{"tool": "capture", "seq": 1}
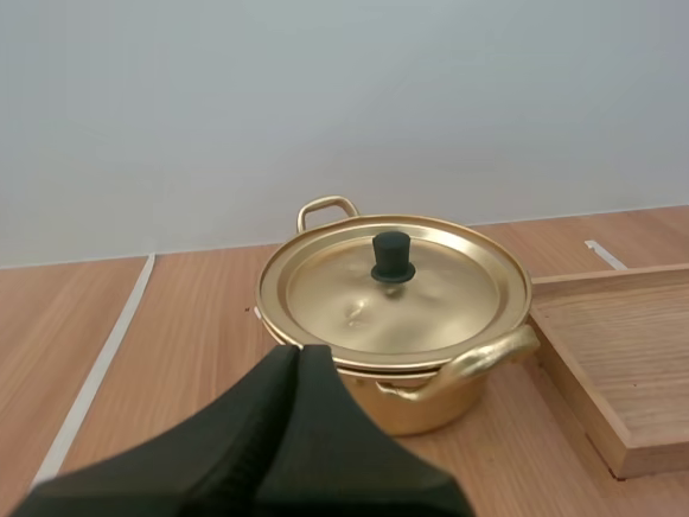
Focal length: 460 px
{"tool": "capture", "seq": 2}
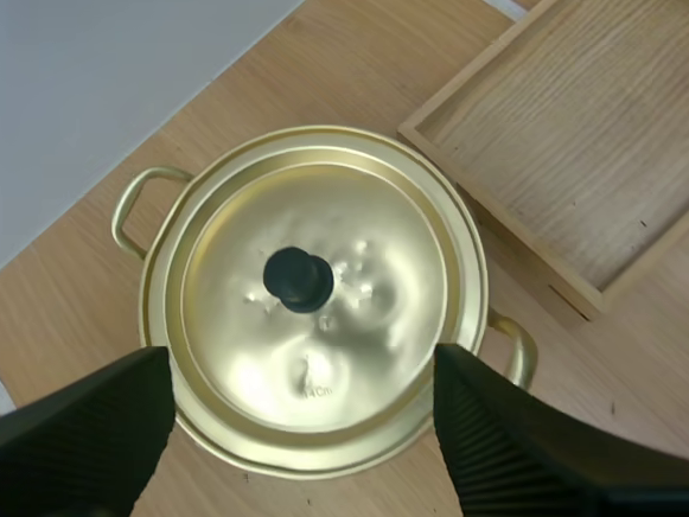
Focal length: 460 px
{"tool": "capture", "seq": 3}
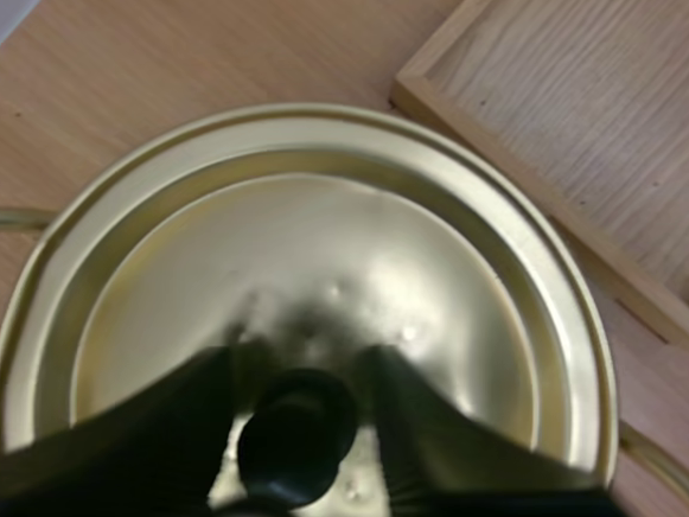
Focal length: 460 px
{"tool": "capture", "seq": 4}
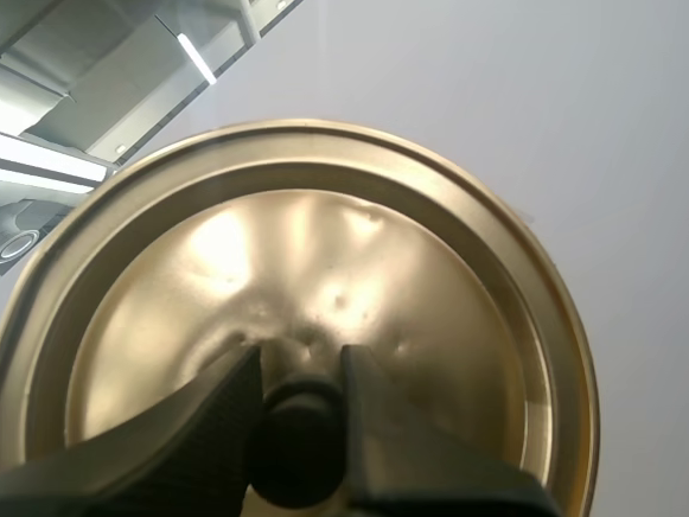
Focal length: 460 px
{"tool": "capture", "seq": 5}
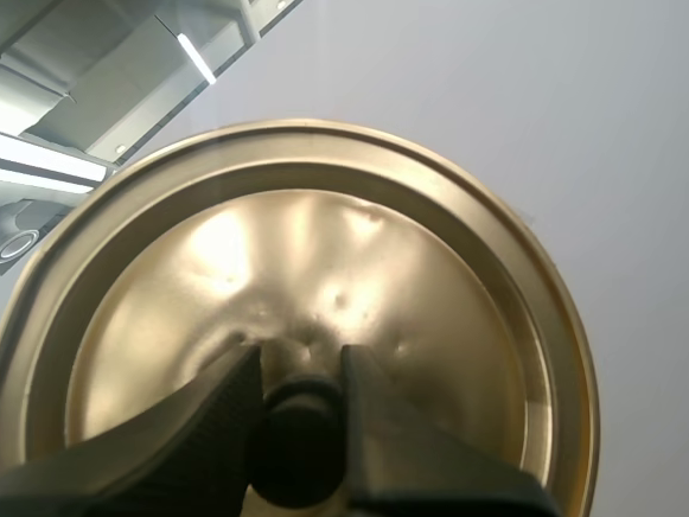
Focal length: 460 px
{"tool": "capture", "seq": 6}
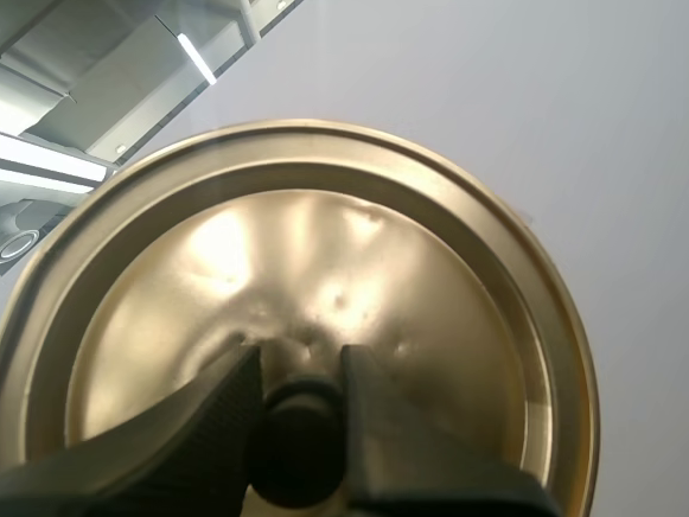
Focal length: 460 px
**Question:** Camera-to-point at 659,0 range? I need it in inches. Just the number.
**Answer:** 14.9

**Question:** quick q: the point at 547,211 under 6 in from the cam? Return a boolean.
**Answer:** false

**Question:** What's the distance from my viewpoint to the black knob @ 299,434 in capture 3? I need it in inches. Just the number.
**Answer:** 4.3

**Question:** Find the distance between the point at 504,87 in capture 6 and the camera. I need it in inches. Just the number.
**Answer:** 14.7

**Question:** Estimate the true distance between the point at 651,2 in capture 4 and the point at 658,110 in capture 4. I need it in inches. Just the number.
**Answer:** 4.0

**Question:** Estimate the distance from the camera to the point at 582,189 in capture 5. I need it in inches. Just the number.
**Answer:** 13.4

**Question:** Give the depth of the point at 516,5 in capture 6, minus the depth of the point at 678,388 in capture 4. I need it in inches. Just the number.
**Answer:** 2.5

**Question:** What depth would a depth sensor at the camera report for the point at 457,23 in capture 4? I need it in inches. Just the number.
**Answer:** 15.4

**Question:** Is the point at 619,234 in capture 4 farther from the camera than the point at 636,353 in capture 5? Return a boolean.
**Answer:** true

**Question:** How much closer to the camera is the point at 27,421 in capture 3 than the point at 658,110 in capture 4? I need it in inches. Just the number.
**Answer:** 9.1

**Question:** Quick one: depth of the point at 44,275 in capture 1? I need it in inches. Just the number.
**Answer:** 18.1

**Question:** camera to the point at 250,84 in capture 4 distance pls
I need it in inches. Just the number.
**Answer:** 15.6

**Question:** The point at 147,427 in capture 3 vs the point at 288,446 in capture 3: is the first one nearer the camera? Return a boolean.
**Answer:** true

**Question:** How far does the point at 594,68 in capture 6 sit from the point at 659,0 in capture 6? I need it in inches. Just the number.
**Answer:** 3.4

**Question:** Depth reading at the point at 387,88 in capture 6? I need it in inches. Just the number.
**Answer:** 14.9

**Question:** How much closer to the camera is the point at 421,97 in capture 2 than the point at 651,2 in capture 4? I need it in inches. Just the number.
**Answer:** 2.5

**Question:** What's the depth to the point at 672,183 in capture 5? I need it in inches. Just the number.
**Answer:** 13.2

